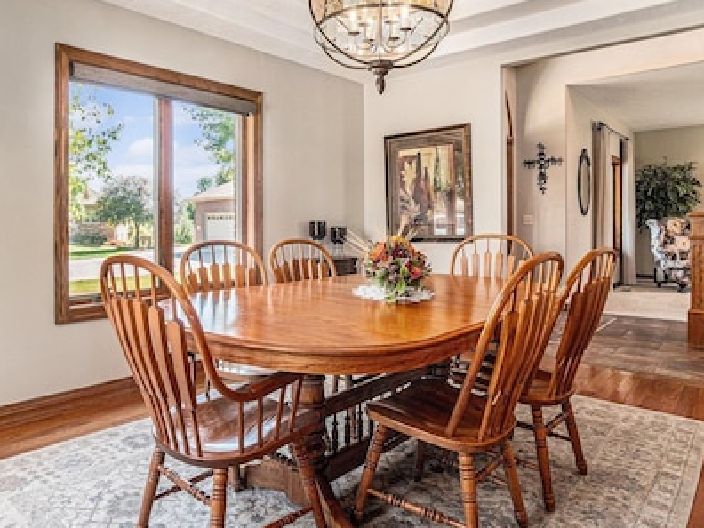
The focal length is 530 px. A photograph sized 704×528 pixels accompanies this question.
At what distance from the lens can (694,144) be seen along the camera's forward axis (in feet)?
31.2

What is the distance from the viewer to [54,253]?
293 centimetres

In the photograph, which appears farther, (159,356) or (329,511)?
(329,511)

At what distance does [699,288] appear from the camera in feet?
15.6

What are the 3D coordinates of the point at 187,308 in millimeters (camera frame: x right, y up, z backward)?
(-414, -109, -1317)

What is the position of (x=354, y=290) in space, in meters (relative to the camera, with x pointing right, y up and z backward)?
(0.00, -0.12, -2.53)

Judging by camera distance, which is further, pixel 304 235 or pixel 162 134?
pixel 304 235

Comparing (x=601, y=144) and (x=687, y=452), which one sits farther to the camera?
(x=601, y=144)

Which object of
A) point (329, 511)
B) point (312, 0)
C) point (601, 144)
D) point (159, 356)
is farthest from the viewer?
point (601, 144)

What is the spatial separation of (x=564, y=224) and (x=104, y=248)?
478 centimetres

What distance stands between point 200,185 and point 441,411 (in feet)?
8.59

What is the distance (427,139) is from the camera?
483cm

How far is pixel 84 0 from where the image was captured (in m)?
2.95

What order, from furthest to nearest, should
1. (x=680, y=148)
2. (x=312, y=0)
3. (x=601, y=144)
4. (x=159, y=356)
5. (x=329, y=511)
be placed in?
(x=680, y=148), (x=601, y=144), (x=312, y=0), (x=329, y=511), (x=159, y=356)

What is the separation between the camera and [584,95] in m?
6.67

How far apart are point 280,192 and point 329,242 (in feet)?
2.50

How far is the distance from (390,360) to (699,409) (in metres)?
2.56

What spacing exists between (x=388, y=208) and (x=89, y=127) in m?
2.85

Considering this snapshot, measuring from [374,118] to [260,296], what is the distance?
3319 millimetres

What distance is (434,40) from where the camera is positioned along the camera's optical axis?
250 centimetres

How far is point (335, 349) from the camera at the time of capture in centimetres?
148

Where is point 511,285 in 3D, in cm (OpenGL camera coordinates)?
(43, -5, -153)

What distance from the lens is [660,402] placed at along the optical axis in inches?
132
